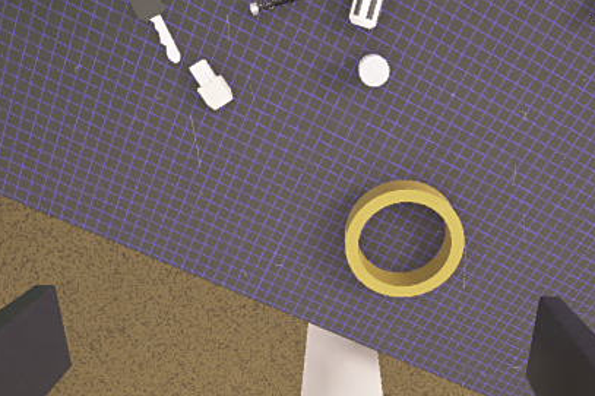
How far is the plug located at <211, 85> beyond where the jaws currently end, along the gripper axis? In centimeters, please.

That'd be 26.2 centimeters.

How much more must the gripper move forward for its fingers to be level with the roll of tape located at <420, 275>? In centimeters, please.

I'd say 27.0 centimeters.

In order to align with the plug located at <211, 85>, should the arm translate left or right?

From what I can see, left.

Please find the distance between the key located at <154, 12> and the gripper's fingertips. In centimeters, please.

The fingertips are 31.0 centimeters from the key located at <154, 12>.

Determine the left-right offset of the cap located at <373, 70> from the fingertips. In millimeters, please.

Probably 29 millimeters to the right.

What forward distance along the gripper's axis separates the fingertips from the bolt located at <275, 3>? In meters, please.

Around 0.268 meters forward.

